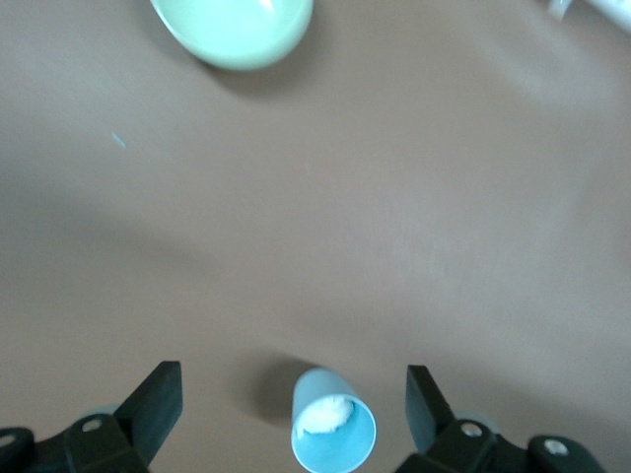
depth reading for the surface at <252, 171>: 38.2 centimeters
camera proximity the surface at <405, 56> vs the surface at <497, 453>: the surface at <497, 453>
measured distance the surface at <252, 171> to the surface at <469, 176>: 23.4 centimeters
